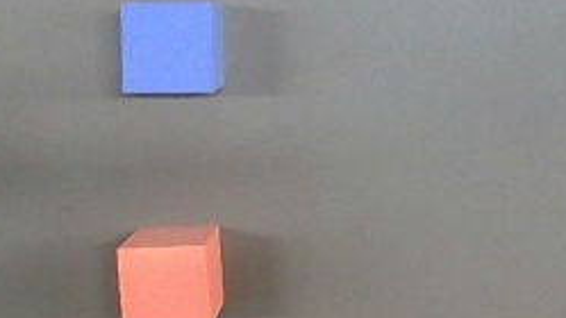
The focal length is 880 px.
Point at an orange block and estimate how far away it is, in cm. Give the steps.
Location: (169, 269)
Opposite edges: (119, 281), (221, 277)
Apparent span = √((221 − 119)² + (281 − 277)²) = 102 px
Physical span ≈ 7.0 cm
Depth = focal length × physical span / apparent span = 880 × 7.0 / 102 = 60.4 cm
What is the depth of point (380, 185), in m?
0.653
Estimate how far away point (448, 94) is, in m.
0.643
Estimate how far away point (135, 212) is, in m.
0.661
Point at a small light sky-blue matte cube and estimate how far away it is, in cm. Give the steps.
Location: (169, 37)
Opposite edges: (121, 47), (221, 47)
Apparent span = 221 − 121 = 100 px
Physical span ≈ 6.7 cm
Depth = focal length × physical span / apparent span = 880 × 6.7 / 100 = 59.0 cm
